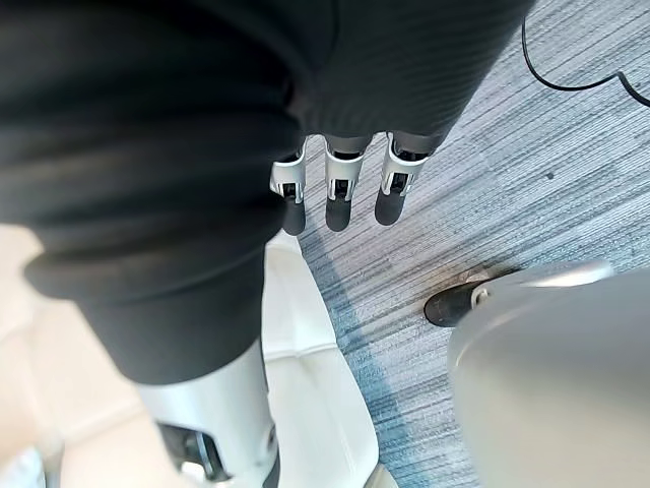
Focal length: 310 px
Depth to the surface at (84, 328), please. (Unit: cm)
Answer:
approximately 30.9 centimetres
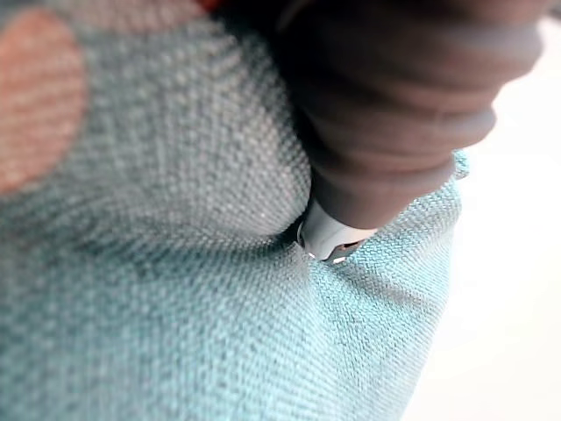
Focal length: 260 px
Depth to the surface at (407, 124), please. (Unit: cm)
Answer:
approximately 5.4 centimetres
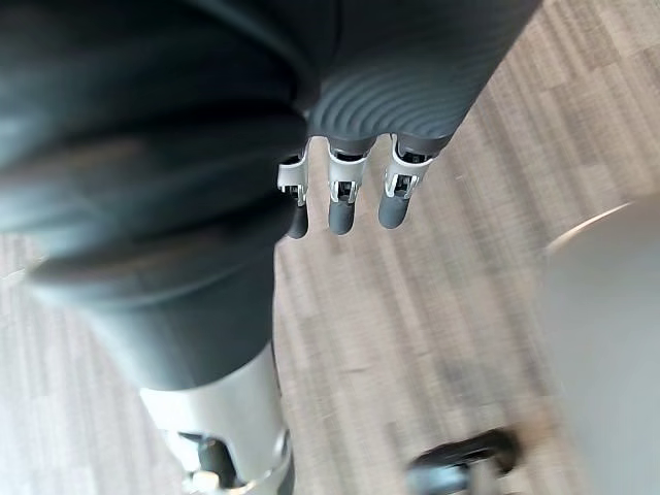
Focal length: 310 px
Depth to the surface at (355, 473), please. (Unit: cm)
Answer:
approximately 55.4 centimetres
